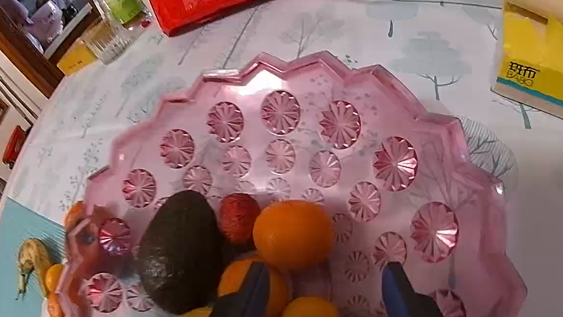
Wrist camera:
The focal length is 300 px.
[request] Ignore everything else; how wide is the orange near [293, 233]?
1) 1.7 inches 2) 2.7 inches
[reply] 1
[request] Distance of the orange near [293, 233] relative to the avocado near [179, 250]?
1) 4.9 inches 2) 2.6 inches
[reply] 2
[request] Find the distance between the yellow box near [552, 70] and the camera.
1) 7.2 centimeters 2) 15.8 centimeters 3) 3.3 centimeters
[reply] 2
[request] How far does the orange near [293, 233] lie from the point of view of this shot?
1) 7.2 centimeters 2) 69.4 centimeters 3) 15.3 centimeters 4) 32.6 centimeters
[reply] 3
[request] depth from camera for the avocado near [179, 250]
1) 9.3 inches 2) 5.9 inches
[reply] 2
